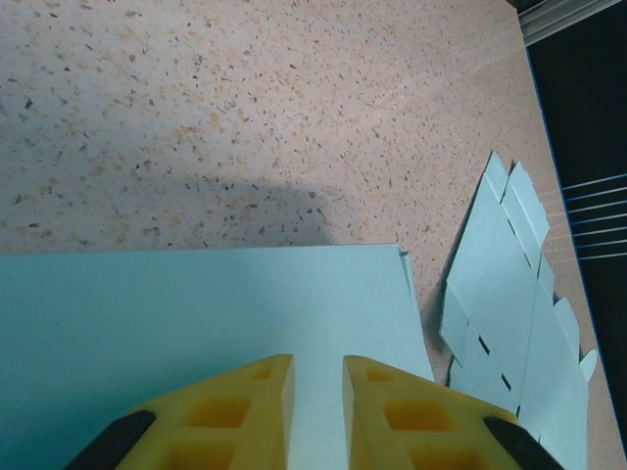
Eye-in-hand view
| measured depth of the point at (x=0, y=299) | 73 millimeters. |
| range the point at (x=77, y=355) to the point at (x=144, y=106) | 97 millimeters. |
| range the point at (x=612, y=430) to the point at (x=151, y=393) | 641 millimeters. |
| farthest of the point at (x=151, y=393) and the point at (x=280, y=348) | The point at (x=280, y=348). |
